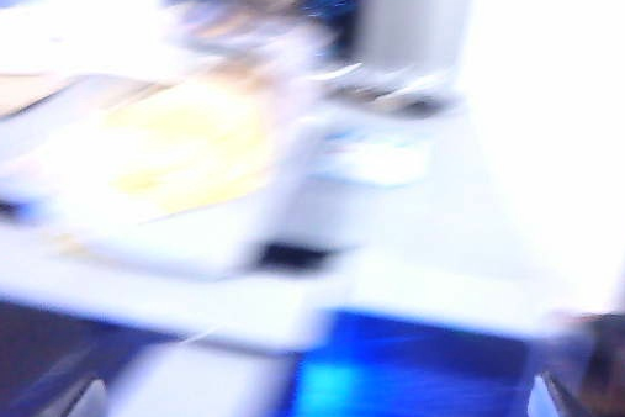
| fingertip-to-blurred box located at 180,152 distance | 11 centimetres |
